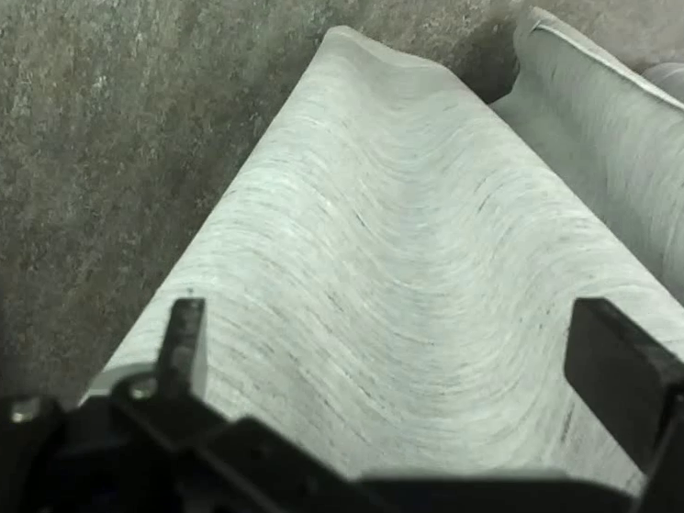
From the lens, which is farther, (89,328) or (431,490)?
(89,328)

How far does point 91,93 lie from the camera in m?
1.429

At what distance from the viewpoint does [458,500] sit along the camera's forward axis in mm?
95

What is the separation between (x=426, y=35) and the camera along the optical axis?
52.11 inches

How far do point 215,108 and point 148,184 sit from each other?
0.238m

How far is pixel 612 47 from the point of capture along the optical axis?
130.0 cm

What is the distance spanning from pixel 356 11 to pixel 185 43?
0.360 m

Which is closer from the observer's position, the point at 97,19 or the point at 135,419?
the point at 135,419

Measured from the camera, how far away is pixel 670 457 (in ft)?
0.322

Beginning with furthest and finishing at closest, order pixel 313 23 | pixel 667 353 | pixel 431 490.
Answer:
1. pixel 313 23
2. pixel 667 353
3. pixel 431 490

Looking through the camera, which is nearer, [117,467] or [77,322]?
[117,467]

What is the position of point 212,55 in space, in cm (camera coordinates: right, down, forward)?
(-27.0, -42.2, 137.6)

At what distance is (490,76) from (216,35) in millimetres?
555

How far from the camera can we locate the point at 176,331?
0.135 metres

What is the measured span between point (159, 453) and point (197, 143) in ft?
4.576

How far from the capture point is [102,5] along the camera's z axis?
1.367 m

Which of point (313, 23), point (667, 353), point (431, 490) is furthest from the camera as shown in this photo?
point (313, 23)

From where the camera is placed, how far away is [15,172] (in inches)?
59.54

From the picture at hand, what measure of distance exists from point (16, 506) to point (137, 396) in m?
0.028

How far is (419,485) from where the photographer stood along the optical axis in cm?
9.8

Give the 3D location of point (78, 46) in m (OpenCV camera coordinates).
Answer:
(-0.574, -0.461, 1.400)

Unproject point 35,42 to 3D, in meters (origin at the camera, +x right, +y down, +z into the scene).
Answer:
(-0.678, -0.476, 1.409)

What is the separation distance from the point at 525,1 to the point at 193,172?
2.441ft
